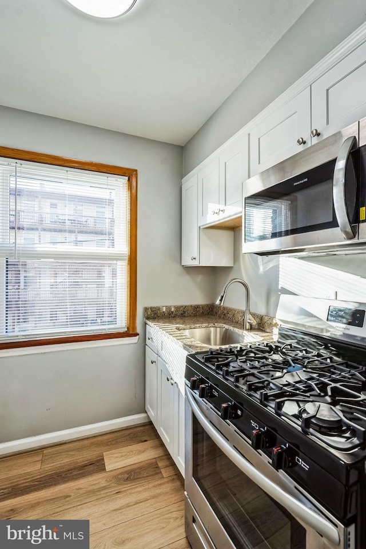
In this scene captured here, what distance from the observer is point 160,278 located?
2.62 metres

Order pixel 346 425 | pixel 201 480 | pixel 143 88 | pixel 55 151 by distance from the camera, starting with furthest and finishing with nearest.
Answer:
pixel 55 151 > pixel 143 88 > pixel 201 480 > pixel 346 425

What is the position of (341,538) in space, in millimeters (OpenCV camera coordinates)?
(352, 588, 622)

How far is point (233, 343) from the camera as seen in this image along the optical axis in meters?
2.12

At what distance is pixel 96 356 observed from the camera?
7.86 ft

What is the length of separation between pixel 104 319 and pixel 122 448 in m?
1.02

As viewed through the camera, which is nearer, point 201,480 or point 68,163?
point 201,480

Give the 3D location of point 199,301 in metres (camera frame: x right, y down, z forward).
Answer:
(0.17, 0.27, 2.75)

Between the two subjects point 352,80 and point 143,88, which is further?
point 143,88

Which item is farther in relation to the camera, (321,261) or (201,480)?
(321,261)

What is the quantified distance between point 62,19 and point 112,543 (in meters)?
2.62

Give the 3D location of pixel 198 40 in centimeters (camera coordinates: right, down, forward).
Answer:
(9, -128, 153)

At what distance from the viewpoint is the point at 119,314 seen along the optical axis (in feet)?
8.27

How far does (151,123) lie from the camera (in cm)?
232

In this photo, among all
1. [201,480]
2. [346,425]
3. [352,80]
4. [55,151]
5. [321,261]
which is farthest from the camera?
[55,151]

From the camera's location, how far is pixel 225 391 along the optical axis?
1065 mm

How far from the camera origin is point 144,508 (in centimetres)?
161

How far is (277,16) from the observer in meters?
1.39

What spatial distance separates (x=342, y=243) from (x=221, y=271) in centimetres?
167

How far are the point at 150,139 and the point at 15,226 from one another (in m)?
1.39

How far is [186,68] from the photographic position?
1.72m

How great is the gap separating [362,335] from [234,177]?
1129 millimetres

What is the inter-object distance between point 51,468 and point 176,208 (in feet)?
7.54
